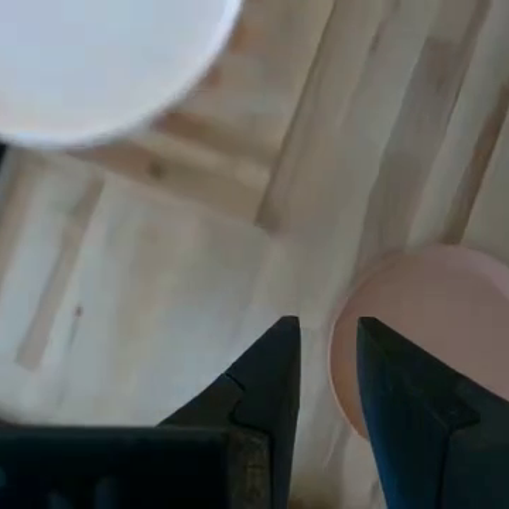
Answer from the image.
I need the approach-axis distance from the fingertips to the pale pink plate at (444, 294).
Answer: about 0.267 m
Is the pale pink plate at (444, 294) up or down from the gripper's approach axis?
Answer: down
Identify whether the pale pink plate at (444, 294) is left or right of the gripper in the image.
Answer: right
